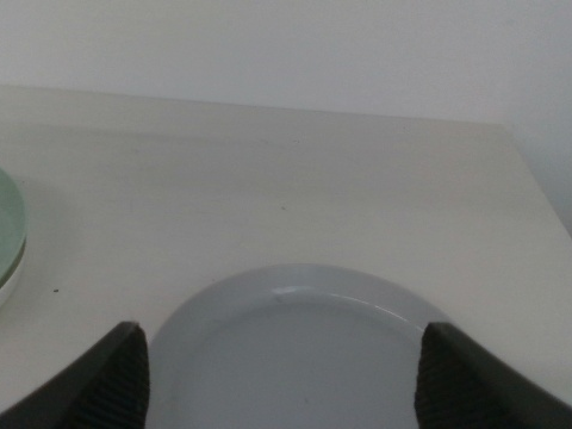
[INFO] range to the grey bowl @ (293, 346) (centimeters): 31.0
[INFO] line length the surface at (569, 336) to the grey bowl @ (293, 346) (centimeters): 17.1
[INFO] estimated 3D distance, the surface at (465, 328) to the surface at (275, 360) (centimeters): 12.3
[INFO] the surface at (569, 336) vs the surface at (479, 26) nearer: surface at (569, 336)
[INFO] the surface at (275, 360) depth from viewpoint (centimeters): 30.0
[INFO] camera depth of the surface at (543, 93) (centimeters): 60.7
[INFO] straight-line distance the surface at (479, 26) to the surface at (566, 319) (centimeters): 34.2
